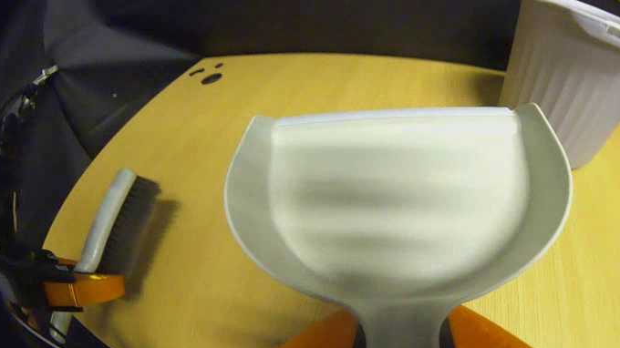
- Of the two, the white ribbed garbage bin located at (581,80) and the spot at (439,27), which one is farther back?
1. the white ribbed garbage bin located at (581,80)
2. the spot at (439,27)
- 2. the spot at (439,27)
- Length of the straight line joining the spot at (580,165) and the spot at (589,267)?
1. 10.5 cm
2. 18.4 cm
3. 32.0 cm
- 2. 18.4 cm
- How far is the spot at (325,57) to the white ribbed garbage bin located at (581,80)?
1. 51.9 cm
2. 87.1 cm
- 1. 51.9 cm
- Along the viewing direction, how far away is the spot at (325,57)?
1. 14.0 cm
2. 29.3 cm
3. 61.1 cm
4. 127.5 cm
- 3. 61.1 cm
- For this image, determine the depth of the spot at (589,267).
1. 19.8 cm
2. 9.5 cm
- 1. 19.8 cm
